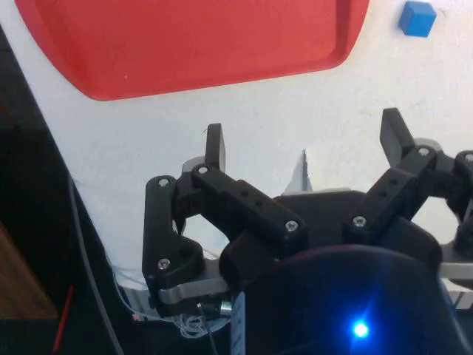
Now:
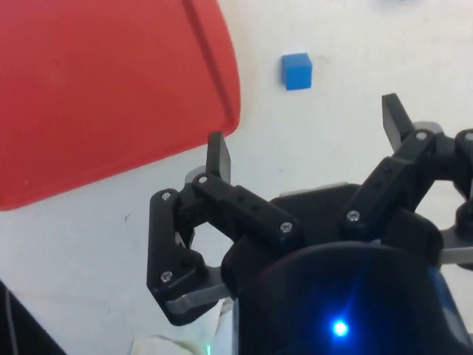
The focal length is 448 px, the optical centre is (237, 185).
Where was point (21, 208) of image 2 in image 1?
[111, 101]
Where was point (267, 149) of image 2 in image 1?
[359, 88]
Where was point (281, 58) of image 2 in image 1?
[404, 3]
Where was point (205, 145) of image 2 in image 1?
[303, 73]
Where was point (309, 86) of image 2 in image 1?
[426, 36]
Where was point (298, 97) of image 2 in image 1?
[405, 44]
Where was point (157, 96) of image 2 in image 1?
[278, 16]
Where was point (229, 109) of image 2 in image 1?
[342, 43]
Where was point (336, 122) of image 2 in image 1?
[430, 75]
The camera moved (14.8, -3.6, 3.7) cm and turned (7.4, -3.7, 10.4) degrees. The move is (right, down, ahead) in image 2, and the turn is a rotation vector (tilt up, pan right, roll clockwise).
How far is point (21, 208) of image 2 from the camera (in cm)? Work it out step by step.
Same point in image 1: (111, 101)
Lens distortion: small
Corrected for the turn = (111, 101) rotated by (-7.4, 3.7, -10.4) degrees = (135, 181)
Disparity in x = 135 - 21 = 114 px
Pixels from centre = 135 - 237 = -102 px
Depth = (focal length * move right - pixels from centre * move ahead) / disparity = (448 * 14.8 - (-102) * 3.7) / 114 = (6630.4 - (-377.4)) / 114 = 7007.8 / 114 = 61.5 cm
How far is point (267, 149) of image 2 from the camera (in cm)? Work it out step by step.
Same point in image 1: (359, 88)
Lens distortion: small
Corrected for the turn = (359, 88) rotated by (-7.4, 3.7, -10.4) degrees = (373, 123)
Disparity in x = 373 - 267 = 106 px
Pixels from centre = 373 - 237 = 136 px
Depth = (focal length * move right - pixels from centre * move ahead) / disparity = (448 * 14.8 - 136 * 3.7) / 106 = (6630.4 - 503.2) / 106 = 6127.2 / 106 = 57.8 cm
